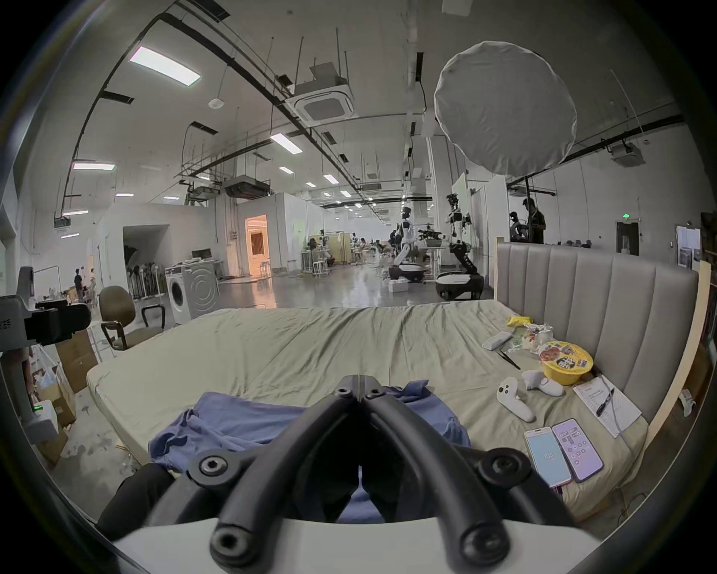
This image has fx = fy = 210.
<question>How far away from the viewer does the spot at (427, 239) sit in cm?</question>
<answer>400 cm.</answer>
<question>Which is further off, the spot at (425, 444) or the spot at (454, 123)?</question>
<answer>The spot at (454, 123).</answer>
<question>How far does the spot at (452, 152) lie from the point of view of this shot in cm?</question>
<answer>511 cm.</answer>
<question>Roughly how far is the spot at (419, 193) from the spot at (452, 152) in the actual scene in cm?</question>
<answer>208 cm.</answer>
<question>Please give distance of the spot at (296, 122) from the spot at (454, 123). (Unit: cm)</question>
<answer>407 cm.</answer>
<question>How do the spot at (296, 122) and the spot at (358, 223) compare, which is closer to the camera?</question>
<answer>The spot at (296, 122).</answer>
